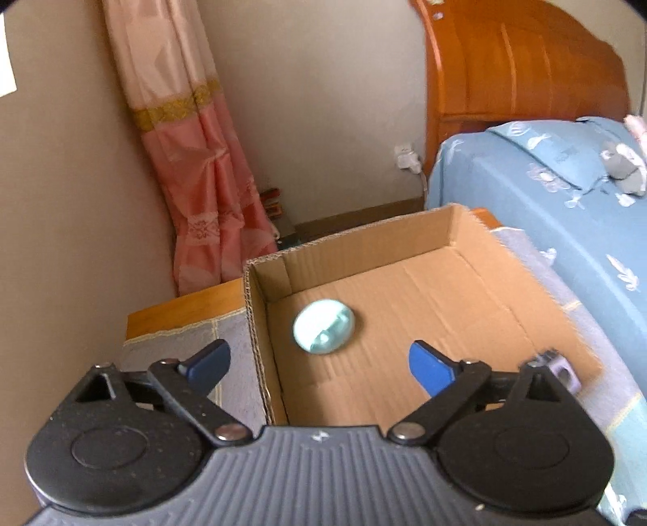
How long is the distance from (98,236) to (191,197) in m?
0.34

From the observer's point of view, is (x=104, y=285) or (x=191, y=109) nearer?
(x=104, y=285)

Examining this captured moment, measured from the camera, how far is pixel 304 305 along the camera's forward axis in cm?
31.9

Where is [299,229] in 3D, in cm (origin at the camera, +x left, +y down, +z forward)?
(8.5, -17.3, 122.8)

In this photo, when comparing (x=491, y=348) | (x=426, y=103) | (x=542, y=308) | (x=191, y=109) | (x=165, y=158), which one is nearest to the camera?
(x=542, y=308)

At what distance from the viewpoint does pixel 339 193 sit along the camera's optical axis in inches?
46.87

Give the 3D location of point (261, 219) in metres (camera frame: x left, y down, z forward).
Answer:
(0.176, -0.155, 0.884)

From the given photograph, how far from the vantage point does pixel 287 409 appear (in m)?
0.23

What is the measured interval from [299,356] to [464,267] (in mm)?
213

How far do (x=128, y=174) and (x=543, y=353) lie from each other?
0.75 m

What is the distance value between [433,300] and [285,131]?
870 millimetres

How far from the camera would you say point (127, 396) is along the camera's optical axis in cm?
6.9

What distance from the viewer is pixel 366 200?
1250 millimetres

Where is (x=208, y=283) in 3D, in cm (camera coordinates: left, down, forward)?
(27.7, 2.8, 71.1)

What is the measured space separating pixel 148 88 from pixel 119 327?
0.48 meters

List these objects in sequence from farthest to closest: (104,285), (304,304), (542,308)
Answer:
(104,285) → (304,304) → (542,308)

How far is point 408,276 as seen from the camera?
1.088 ft

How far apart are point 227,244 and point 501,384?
0.73 meters

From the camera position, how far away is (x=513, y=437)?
0.153ft

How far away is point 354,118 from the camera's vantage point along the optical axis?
989 mm

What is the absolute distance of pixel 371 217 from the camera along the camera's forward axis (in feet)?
4.23

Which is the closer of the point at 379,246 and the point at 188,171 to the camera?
the point at 379,246
